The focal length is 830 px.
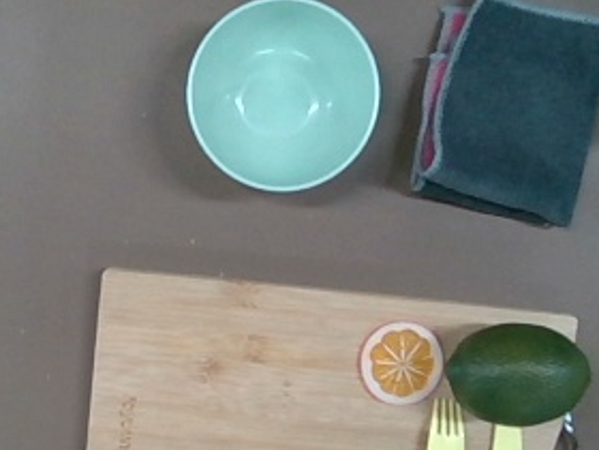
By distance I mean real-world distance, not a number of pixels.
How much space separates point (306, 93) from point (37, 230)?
20.8 centimetres

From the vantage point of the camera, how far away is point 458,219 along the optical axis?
600 mm

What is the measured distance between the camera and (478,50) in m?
0.58

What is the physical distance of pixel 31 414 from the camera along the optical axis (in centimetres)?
57.0

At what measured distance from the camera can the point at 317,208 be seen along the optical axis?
23.16 inches

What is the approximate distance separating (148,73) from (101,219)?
0.11 m

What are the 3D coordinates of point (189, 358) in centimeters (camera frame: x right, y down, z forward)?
(-7.7, 9.3, 56.8)

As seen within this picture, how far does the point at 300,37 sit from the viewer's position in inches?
21.62

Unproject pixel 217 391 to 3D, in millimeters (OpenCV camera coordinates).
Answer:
(-58, 116, 572)

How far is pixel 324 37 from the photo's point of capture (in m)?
0.54

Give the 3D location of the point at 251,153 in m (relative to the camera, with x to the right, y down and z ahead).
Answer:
(-0.033, -0.048, 0.561)

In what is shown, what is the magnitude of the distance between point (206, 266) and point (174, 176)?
6.7 cm

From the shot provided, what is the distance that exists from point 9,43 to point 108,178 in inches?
4.52

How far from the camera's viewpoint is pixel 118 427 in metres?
0.56

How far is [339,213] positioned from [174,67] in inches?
6.00

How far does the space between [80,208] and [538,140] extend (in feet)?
1.03

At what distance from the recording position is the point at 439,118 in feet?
1.86

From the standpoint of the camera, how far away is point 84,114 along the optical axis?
56.5cm
